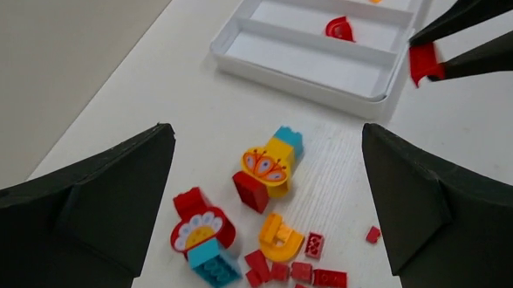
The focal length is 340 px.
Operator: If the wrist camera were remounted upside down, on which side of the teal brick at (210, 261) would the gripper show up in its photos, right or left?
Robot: left
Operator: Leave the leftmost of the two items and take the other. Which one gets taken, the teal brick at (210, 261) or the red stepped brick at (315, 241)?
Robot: the red stepped brick
